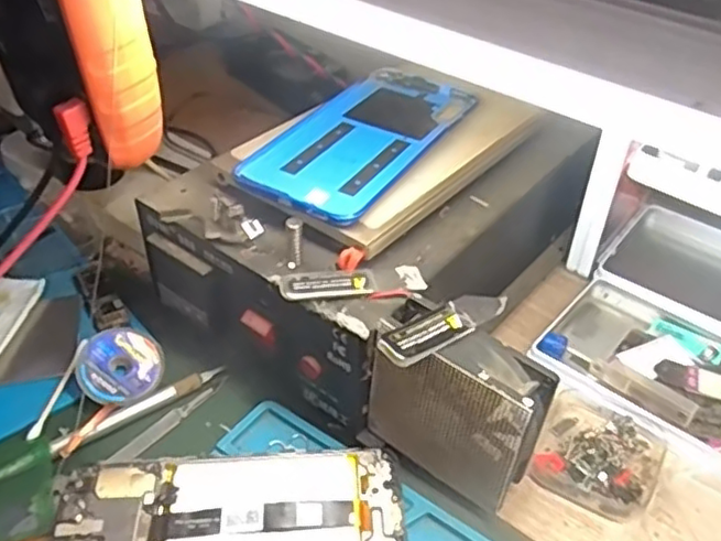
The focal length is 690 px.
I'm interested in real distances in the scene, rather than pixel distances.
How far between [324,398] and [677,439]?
19.1 cm

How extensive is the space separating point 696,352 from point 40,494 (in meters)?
0.380

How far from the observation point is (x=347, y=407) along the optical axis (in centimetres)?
36.0

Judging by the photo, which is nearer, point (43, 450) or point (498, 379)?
point (498, 379)

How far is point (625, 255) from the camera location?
0.485 meters

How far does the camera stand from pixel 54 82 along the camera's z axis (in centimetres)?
30.6

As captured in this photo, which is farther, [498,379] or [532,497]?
[532,497]

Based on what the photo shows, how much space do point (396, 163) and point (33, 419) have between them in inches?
9.49

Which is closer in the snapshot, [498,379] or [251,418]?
[498,379]

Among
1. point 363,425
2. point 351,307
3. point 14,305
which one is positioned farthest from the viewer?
point 14,305

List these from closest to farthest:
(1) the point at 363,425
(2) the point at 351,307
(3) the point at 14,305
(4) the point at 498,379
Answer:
(4) the point at 498,379 → (2) the point at 351,307 → (1) the point at 363,425 → (3) the point at 14,305

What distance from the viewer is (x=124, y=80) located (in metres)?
0.300

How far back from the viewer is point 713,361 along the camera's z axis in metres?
0.422

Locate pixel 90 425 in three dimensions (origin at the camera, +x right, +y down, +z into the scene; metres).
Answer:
(-0.142, 0.082, 0.369)

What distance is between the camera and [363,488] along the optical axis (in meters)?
0.339

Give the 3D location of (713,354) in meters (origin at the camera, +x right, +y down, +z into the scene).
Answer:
(0.219, 0.052, 0.424)

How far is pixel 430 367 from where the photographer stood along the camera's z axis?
0.314m

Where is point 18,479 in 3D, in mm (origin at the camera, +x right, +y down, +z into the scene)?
(-171, 105, 349)

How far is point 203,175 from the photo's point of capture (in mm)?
400

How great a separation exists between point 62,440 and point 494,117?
0.310 meters

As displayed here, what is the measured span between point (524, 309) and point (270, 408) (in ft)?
0.616

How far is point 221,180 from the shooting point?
0.394 m

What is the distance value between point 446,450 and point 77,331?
241 mm
